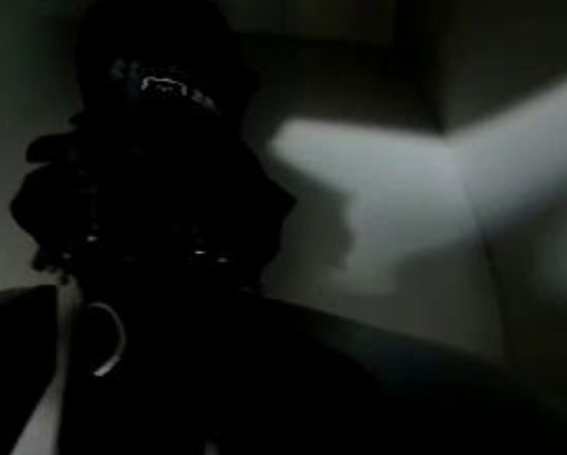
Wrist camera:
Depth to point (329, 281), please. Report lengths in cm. 15.5 centimetres
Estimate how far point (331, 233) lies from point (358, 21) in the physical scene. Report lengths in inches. 10.4 inches
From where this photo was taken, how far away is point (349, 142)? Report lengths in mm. 221 millimetres
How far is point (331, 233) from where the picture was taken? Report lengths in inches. 6.8 inches
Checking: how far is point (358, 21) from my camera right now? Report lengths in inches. 12.2 inches
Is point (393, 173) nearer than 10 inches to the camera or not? yes
